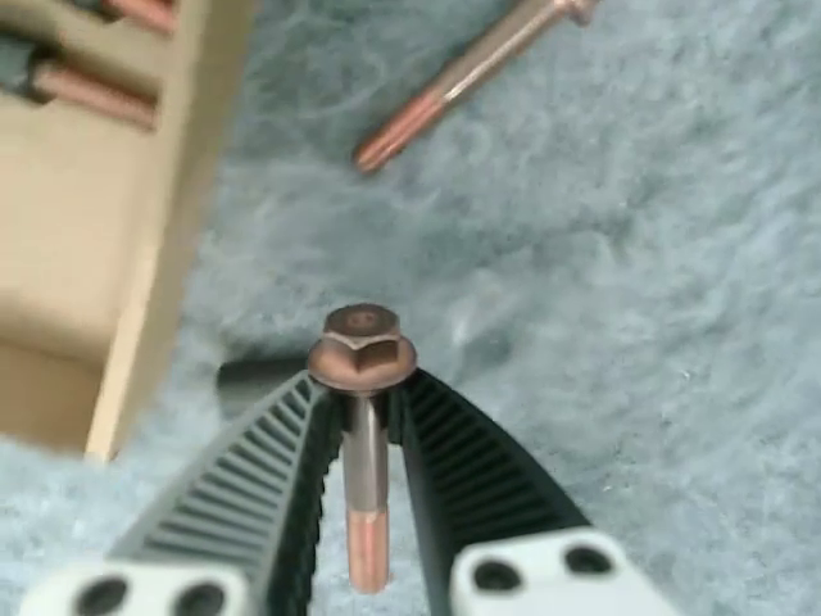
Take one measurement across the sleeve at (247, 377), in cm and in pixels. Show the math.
True size ≈ 2.4 cm
Opposite edges: (219, 397), (286, 351)
Apparent size = √((286 − 219)² + (397 − 351)²) = 81 px
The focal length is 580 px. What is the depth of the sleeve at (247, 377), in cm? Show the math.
Distance from the camera = focal length × true size ÷ apparent size = 580 × 2.4 ÷ 81 = 17.2 cm
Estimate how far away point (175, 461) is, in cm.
20.3
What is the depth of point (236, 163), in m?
0.16
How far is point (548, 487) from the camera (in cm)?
9.0
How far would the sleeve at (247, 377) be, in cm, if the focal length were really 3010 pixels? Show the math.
Distance from the camera = focal length × true size ÷ apparent size = 3010 × 2.4 ÷ 81 = 89.2 cm
